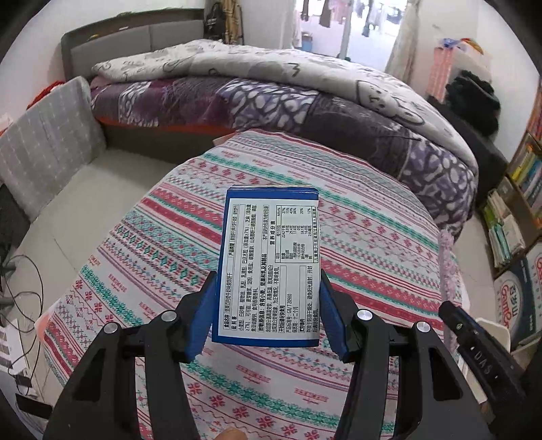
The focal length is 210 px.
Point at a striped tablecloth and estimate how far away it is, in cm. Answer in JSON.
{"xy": [356, 244], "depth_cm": 29.2}
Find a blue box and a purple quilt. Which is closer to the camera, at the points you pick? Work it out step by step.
Blue box: pixel (269, 260), depth ≈ 11.1 cm
Purple quilt: pixel (271, 101), depth ≈ 46.4 cm
Compare the depths: 11.1 < 46.4
Closer to the camera: blue box
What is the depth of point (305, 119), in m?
0.450
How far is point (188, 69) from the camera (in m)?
0.570
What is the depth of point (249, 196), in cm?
12.3
